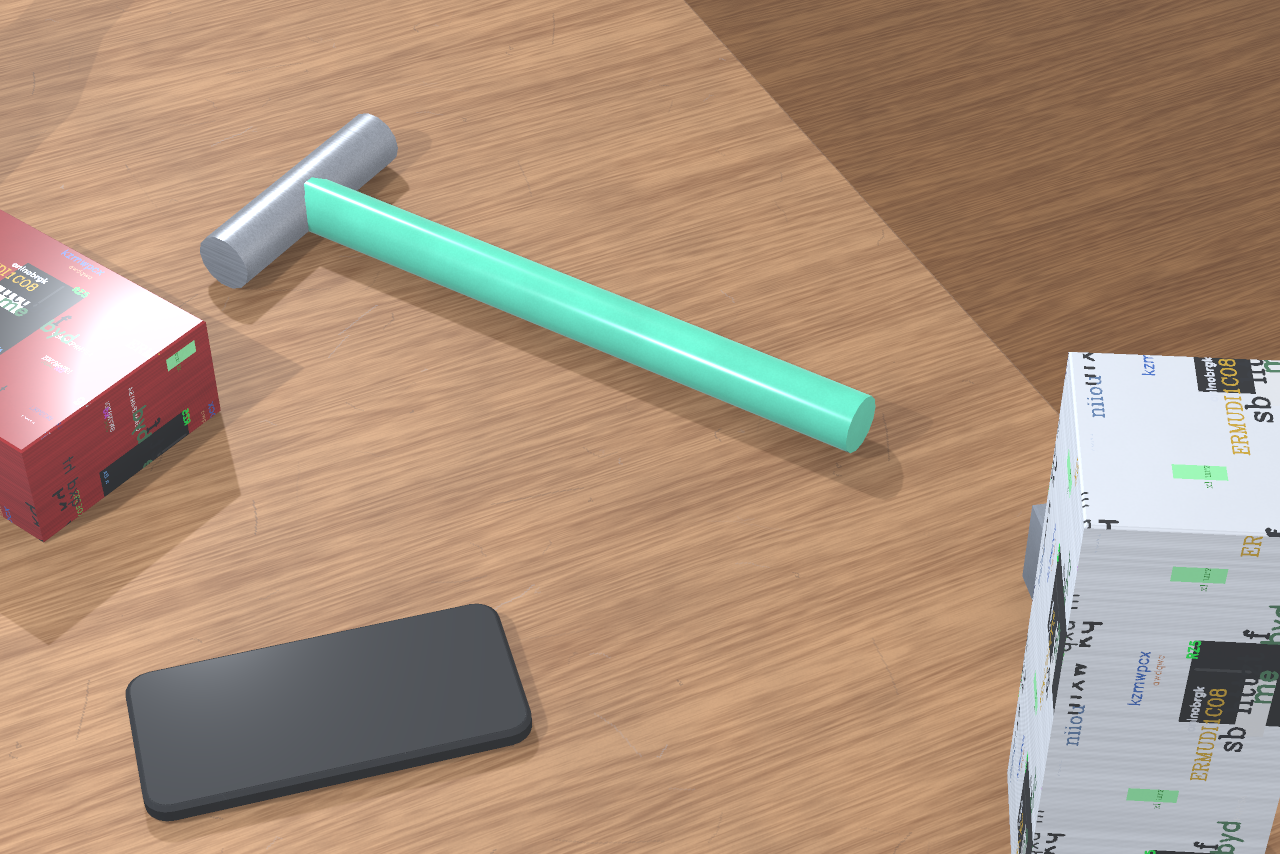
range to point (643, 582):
93.5 centimeters
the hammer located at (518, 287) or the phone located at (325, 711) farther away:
the hammer
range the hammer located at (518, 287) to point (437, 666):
20.7 centimeters
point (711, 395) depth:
100.6 centimeters
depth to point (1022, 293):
247.5 centimeters
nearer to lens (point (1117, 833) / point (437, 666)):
point (1117, 833)
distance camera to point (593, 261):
108.3 centimeters
